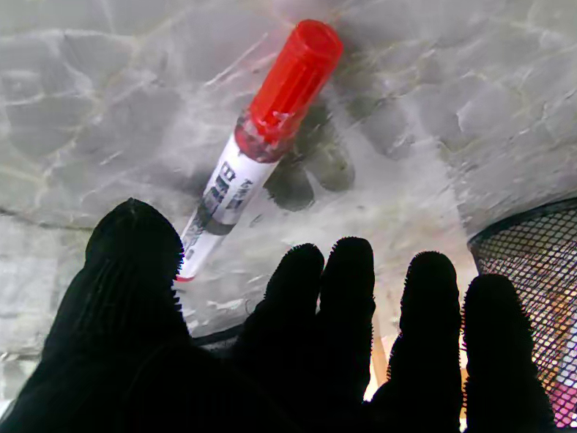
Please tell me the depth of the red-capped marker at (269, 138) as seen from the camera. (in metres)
Around 0.090 metres.
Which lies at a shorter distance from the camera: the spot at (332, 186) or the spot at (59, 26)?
The spot at (59, 26).
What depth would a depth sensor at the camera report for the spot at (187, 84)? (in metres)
Around 0.091 metres.
